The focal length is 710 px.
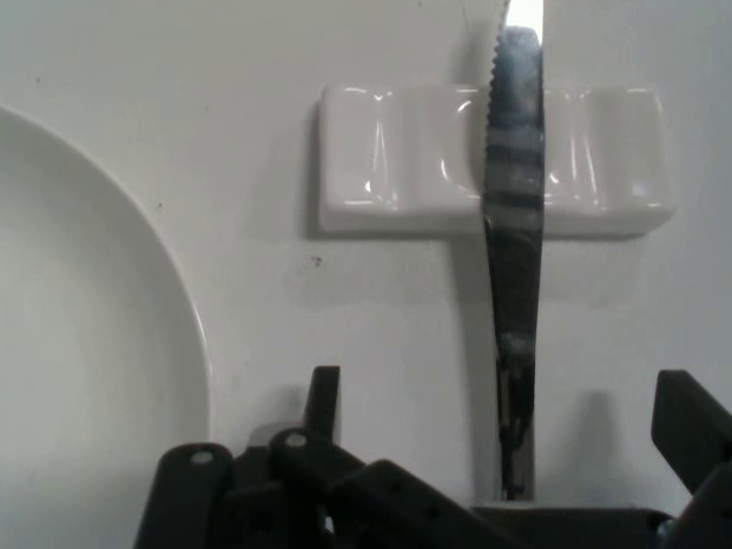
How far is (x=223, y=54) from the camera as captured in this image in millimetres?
228

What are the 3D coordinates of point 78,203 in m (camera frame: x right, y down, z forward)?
(-0.083, -0.021, 0.206)

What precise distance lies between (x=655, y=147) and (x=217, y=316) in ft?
0.457

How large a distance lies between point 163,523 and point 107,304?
0.119m

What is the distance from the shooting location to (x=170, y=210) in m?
0.221

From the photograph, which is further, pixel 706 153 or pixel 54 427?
pixel 706 153

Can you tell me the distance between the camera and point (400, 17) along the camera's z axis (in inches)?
9.16

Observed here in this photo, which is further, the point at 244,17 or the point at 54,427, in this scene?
the point at 244,17

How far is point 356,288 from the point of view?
22.0cm

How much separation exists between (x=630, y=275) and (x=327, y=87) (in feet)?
0.362

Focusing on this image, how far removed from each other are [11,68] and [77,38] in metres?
0.022

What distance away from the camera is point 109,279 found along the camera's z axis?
8.23 inches

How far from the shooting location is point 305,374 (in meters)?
0.216

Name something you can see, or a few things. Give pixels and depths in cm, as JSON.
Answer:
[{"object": "knife", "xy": [514, 284], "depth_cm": 20.5}]

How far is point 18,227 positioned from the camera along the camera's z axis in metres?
0.212

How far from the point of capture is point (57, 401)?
0.681 feet

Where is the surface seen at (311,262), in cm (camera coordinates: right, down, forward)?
(-1.7, -0.4, 22.1)
